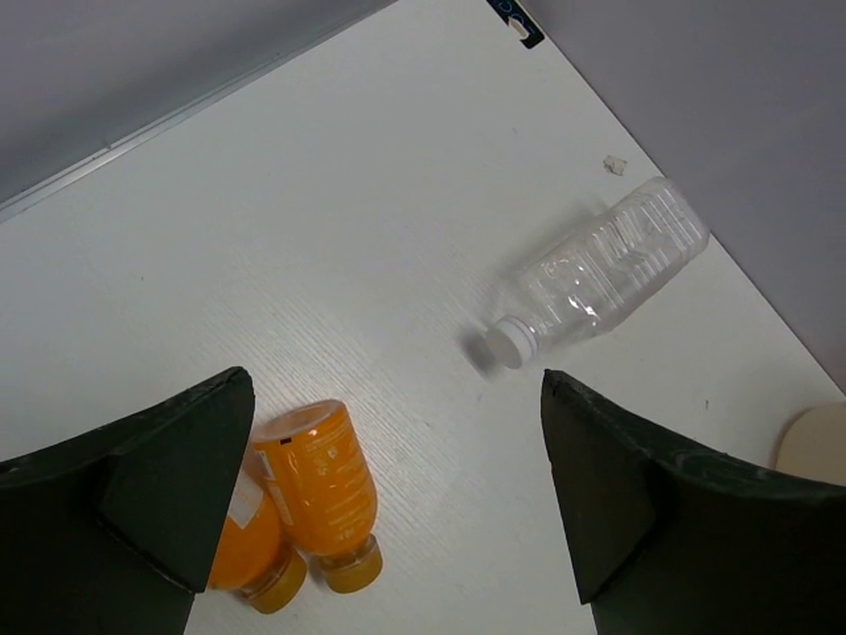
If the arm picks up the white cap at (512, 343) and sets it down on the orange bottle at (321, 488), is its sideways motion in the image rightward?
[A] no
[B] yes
A
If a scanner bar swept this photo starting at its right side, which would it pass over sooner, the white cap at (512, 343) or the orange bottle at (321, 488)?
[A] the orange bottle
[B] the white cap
B
